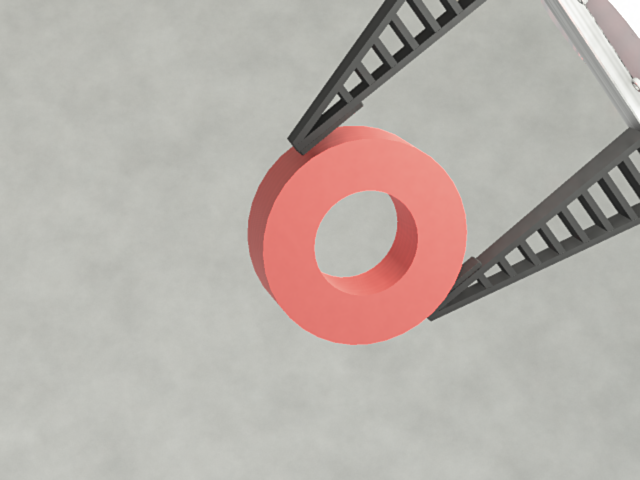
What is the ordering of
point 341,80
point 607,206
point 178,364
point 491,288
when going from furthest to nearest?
point 607,206, point 178,364, point 491,288, point 341,80

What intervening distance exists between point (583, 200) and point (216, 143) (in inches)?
55.39

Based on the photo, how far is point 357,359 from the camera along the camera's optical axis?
69.07 inches

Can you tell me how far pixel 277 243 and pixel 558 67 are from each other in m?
1.536

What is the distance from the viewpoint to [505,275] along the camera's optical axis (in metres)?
0.499

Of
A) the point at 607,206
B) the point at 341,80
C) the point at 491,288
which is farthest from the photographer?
the point at 607,206

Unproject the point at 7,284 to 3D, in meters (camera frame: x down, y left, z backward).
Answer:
(0.049, 0.346, -1.787)

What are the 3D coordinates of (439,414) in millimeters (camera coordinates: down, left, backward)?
(187, -128, -1725)

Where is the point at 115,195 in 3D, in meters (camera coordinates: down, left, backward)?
(-0.051, 0.234, -1.849)

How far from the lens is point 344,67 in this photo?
46.6cm

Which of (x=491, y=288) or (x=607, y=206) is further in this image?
(x=607, y=206)

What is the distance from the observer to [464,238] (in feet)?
1.583

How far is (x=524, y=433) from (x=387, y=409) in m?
0.148

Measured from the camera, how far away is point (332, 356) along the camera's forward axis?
5.759 ft

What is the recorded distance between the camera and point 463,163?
6.183ft

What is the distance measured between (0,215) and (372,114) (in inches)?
17.71

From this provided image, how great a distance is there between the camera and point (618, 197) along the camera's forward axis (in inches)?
19.64

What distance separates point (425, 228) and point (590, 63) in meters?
0.073

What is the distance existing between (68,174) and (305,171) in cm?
142.8

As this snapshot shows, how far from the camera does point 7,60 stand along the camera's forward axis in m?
1.938

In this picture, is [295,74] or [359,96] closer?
[359,96]

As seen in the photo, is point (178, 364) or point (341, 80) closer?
point (341, 80)

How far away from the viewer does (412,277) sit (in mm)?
481
